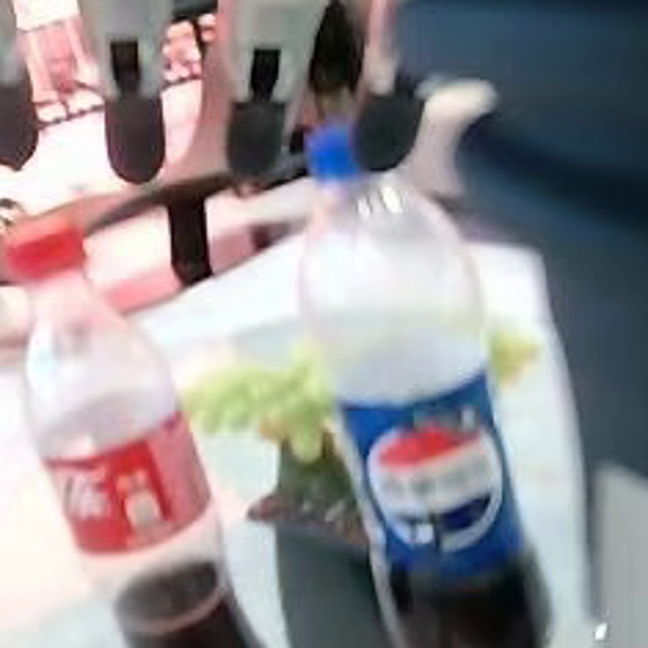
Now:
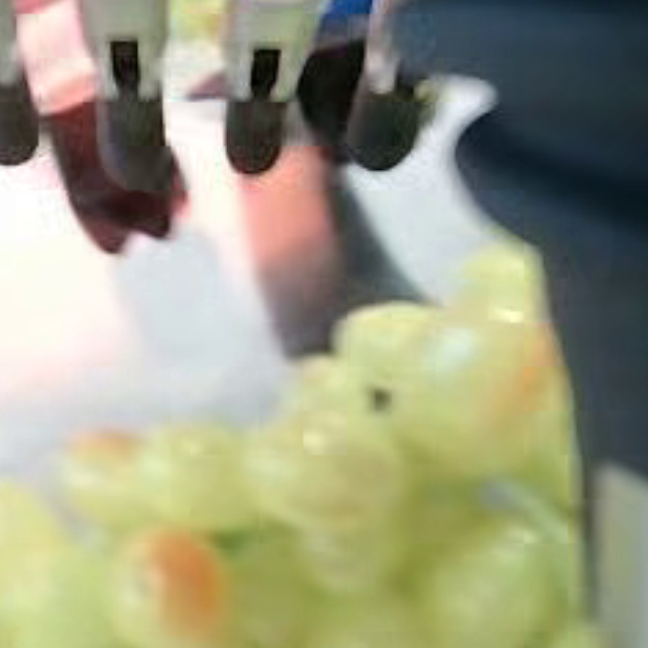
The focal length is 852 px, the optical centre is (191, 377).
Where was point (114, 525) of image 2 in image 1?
out of view
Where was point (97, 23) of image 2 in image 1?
on the gripper
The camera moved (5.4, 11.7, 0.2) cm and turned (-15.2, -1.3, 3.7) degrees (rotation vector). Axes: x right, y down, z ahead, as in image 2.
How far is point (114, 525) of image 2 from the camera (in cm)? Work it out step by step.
Match in image 1: out of view, so can't triangulate
Depth ≈ 15.7 cm
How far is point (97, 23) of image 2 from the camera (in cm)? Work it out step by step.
Match in image 1: it moves with the camera, so can't triangulate
Depth ≈ 12.6 cm
